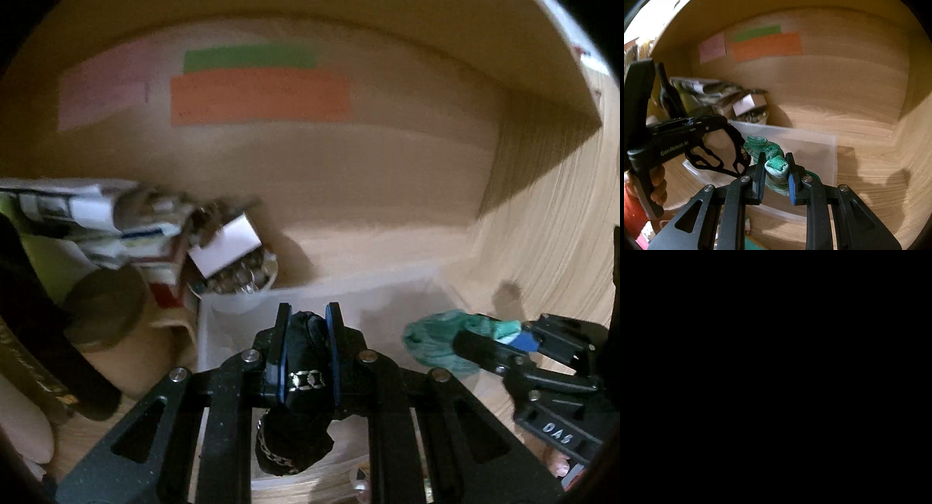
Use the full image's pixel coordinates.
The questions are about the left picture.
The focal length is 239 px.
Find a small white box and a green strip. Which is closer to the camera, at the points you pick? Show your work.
Small white box: pixel (227, 248), depth ≈ 22.6 cm
Green strip: pixel (250, 58), depth ≈ 18.4 cm
Depths: 18.4 < 22.6
Answer: green strip
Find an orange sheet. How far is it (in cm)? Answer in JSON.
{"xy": [260, 97], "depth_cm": 21.4}
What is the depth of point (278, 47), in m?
0.183
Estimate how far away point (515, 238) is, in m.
0.315
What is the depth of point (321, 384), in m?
0.073
